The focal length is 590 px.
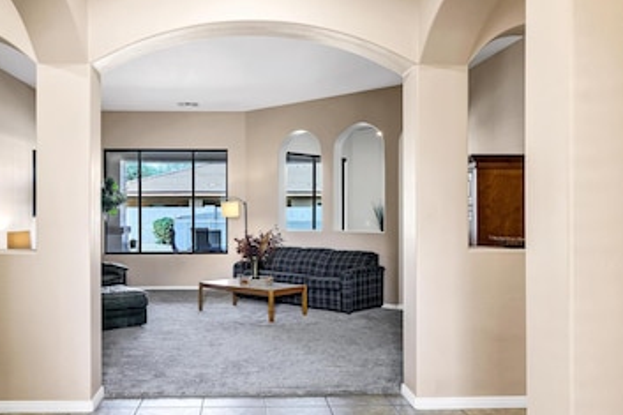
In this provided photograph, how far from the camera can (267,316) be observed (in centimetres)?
719

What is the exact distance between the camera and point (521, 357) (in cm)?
415

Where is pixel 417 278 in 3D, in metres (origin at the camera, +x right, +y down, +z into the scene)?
(0.71, 0.48, 4.08)

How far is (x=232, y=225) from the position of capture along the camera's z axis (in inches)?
384

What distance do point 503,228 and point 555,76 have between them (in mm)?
3425

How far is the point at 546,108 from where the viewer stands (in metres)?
2.41

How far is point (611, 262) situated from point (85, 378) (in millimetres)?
3147

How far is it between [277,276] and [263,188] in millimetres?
1836

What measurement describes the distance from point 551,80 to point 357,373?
3.10 m

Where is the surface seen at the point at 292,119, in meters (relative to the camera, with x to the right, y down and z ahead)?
(-0.34, -1.42, 9.50)

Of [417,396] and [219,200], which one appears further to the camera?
[219,200]

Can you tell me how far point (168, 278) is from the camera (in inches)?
379

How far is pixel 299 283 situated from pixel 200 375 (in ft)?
11.8

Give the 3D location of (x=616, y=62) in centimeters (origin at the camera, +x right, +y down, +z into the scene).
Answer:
(110, -52, 226)

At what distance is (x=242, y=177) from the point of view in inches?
388

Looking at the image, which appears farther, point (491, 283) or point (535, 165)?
point (491, 283)

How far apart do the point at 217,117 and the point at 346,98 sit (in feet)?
7.44

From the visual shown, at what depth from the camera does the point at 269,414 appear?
3868mm

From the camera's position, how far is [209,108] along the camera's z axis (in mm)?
9570

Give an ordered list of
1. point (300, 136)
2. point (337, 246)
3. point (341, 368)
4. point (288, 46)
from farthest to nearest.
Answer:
point (300, 136) → point (337, 246) → point (288, 46) → point (341, 368)

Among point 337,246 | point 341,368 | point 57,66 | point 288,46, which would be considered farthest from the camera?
point 337,246

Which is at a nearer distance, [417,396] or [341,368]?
[417,396]

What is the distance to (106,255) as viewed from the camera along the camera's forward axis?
964 centimetres
